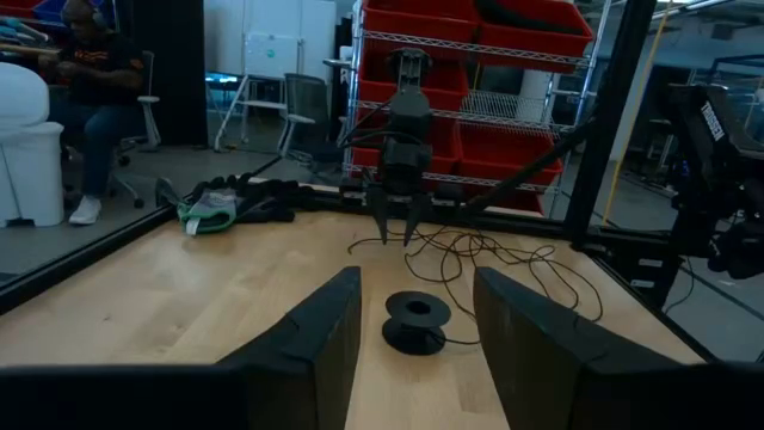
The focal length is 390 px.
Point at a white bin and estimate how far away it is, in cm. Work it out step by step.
Pixel: (30, 143)
Opposite edges: (31, 126), (32, 220)
Apparent size = sqrt((32 - 31)^2 + (220 - 126)^2) = 94 px
True size ≈ 56.6 cm
Distance = focal length * true size / apparent size = 390 * 56.6 / 94 = 234.8 cm
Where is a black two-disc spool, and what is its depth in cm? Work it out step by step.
Pixel: (420, 312)
Opposite edges: (412, 353), (420, 293)
Apparent size = sqrt((420 - 412)^2 + (353 - 293)^2) = 61 px
True size ≈ 6.2 cm
Distance = focal length * true size / apparent size = 390 * 6.2 / 61 = 39.6 cm
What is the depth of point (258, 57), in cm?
455.2
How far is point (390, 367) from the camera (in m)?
0.353
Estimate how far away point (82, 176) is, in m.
2.506
